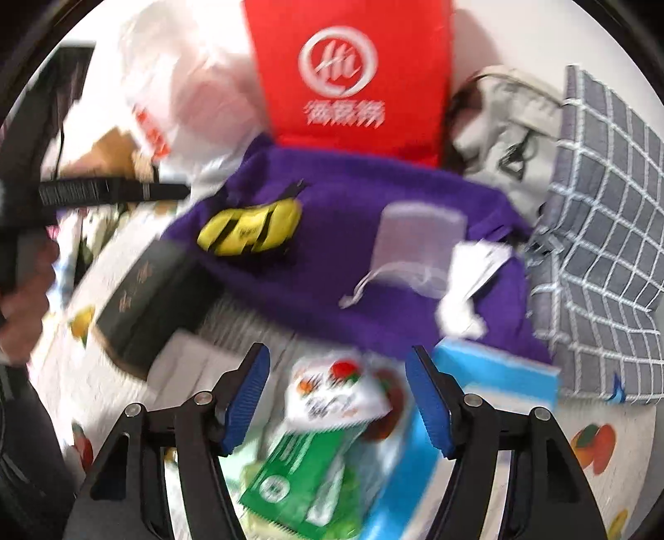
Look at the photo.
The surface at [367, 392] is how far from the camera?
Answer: Depth: 15 centimetres.
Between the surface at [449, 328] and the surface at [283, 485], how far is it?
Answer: Close to 15 centimetres.
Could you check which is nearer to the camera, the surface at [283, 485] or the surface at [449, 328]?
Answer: The surface at [283, 485] is nearer.
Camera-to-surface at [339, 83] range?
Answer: Around 22 centimetres.
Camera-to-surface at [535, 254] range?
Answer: About 19 centimetres.
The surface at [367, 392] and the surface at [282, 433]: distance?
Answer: My estimate is 7 centimetres.
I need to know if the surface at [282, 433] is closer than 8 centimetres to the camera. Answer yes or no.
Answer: no
